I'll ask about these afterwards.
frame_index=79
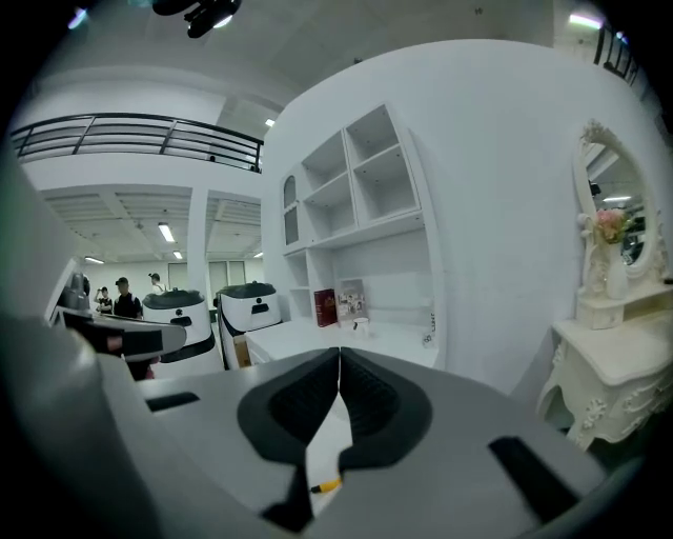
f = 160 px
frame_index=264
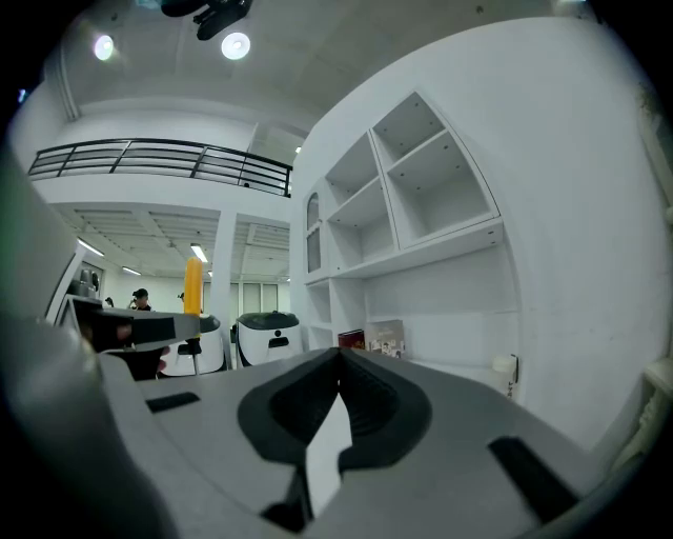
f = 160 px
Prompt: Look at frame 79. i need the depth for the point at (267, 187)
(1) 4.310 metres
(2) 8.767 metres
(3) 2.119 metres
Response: (3)

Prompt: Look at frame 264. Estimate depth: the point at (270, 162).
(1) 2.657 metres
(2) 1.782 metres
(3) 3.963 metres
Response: (1)

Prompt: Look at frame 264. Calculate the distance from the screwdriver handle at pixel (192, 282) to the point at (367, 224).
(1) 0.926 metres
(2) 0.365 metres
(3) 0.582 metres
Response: (1)

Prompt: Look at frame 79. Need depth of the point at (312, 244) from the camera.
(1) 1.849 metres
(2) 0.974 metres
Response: (2)

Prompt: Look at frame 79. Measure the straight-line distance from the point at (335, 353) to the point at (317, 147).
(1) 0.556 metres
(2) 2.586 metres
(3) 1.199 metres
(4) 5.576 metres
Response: (3)

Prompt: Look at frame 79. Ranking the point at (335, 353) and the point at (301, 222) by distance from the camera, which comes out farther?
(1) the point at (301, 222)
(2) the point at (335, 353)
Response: (1)

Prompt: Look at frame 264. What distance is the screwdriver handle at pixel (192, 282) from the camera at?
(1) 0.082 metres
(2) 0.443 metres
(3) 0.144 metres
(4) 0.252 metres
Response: (3)

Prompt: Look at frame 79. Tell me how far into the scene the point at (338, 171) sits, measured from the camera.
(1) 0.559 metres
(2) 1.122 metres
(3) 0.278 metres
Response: (2)

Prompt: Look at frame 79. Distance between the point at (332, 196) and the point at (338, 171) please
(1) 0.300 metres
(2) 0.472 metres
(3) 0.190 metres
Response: (1)

